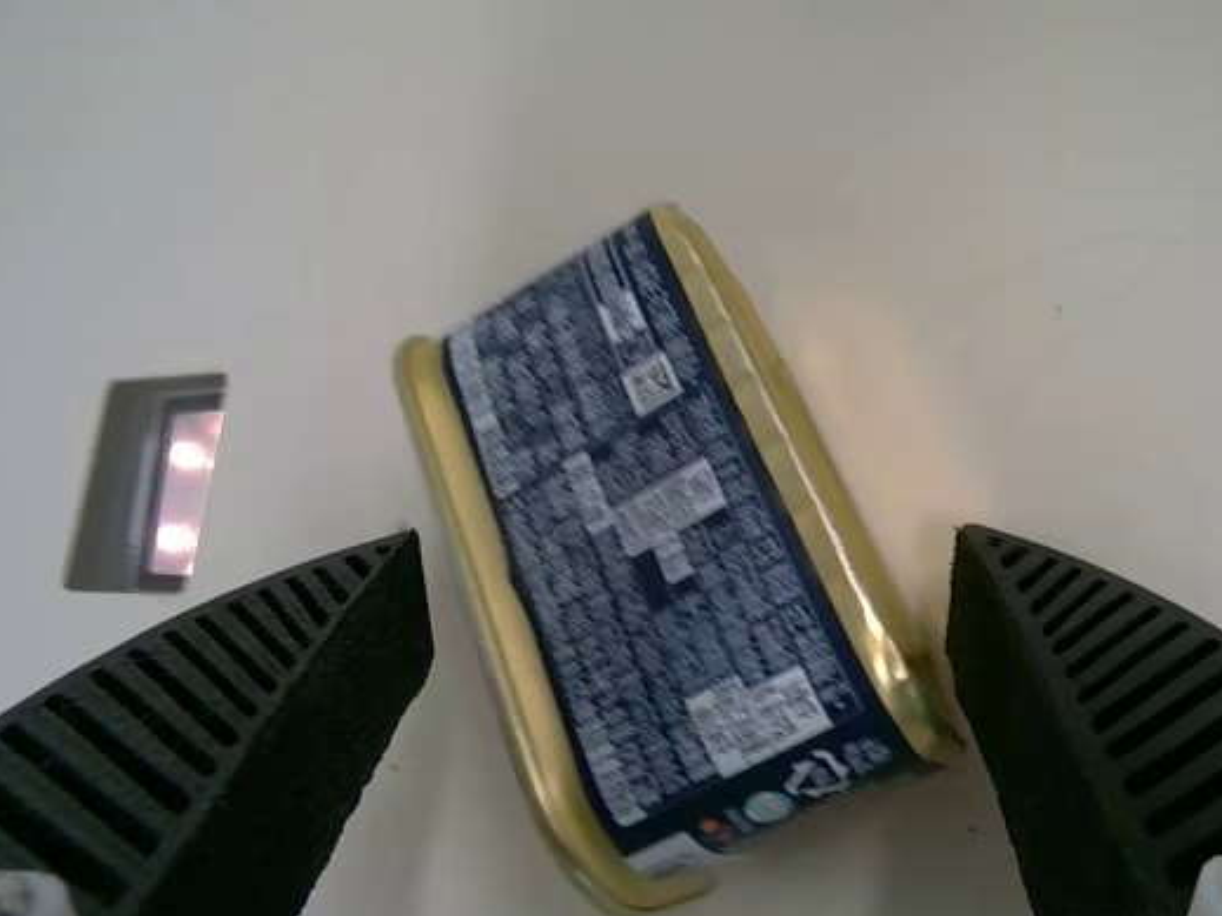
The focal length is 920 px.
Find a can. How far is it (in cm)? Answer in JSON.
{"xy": [698, 634], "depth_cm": 14.0}
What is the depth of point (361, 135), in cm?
25.2
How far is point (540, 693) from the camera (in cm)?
14.6
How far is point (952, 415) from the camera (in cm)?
18.1
